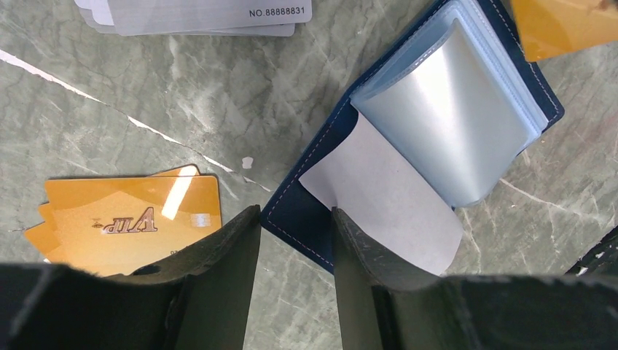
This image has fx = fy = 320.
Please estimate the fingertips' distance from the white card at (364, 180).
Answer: Approximately 3.6 centimeters.
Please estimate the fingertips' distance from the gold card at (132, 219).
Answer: Approximately 9.4 centimeters.
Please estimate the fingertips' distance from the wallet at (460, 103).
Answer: Approximately 9.4 centimeters.
